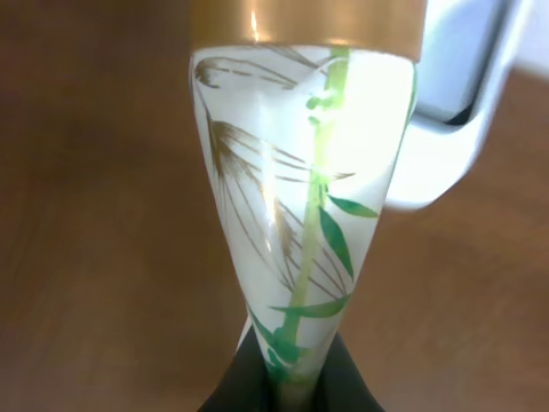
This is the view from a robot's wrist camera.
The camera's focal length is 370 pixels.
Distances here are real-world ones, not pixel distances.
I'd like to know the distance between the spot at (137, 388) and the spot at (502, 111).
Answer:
Close to 297 mm.
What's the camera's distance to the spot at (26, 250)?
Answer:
Somewhere near 216 mm.
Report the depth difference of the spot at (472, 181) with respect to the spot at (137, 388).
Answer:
42 mm.
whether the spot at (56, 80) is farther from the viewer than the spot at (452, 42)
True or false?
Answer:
True
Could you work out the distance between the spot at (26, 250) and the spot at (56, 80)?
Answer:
They're about 109 mm apart.
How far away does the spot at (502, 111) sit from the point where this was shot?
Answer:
Approximately 259 mm.
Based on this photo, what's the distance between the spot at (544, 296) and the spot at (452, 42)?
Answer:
171 mm or so.
